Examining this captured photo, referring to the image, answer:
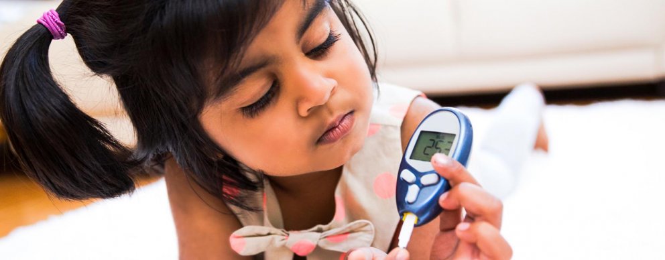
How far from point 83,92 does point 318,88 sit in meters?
0.46

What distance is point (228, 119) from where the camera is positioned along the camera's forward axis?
24.5 inches

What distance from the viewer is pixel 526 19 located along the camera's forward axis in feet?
4.86

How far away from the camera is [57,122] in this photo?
2.19 feet

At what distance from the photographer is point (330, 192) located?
2.66ft

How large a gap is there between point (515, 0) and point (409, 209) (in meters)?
1.06

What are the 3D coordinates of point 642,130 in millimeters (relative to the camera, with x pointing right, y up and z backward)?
(550, -1, -1161)

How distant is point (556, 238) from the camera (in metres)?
0.81

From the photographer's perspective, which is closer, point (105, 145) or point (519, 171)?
point (105, 145)

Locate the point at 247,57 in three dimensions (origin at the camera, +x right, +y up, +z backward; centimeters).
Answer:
(-7, 6, -56)

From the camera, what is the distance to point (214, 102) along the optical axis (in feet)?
2.00

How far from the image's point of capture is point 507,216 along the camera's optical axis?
0.90 m

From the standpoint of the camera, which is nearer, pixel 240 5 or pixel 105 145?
pixel 240 5

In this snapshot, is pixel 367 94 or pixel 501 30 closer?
pixel 367 94

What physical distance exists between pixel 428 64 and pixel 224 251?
36.9 inches

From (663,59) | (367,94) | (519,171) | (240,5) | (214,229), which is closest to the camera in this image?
(240,5)

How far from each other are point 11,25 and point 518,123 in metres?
1.11

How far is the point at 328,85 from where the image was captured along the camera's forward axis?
587 mm

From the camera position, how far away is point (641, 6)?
1.42m

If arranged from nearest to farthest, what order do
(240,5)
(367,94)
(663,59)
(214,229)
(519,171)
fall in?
(240,5)
(367,94)
(214,229)
(519,171)
(663,59)

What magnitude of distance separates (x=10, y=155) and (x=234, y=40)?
43.7 inches

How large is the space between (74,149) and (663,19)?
1265mm

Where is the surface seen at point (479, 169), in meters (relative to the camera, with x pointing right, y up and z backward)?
(0.22, -0.06, -0.99)
